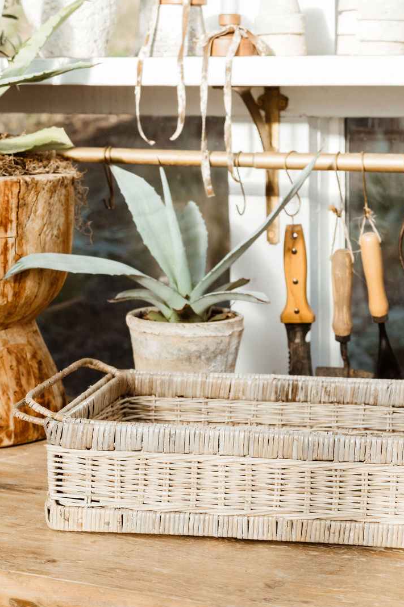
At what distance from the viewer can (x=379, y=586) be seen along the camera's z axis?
0.76m

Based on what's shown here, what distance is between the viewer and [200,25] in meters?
1.23

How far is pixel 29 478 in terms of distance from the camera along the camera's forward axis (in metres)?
1.03

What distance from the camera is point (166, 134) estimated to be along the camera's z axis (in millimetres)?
1511

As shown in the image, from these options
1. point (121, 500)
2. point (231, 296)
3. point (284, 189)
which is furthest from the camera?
point (284, 189)

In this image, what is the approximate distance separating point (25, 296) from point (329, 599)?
0.56 meters

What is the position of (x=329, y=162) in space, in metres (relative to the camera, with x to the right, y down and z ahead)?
(0.17, -0.18, 1.16)

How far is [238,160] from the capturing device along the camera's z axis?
1.20m

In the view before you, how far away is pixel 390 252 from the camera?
1.41 m

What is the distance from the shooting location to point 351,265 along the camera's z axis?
1.19m

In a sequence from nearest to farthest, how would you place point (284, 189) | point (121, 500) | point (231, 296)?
point (121, 500), point (231, 296), point (284, 189)

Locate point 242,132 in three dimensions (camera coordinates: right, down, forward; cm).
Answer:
(6, -27, 137)

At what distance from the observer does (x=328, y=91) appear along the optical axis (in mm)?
1323

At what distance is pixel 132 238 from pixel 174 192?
0.12 metres

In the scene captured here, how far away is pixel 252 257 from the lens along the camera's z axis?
1389mm

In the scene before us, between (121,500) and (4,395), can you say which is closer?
(121,500)

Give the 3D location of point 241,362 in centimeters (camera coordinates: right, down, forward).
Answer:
(6, 9, 142)

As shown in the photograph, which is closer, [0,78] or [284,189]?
[0,78]

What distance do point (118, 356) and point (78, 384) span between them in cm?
10

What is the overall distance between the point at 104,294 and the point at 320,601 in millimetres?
1003

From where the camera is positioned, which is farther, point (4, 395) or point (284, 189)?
point (284, 189)

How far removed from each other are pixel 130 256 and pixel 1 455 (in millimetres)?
591

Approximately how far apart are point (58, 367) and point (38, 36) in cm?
72
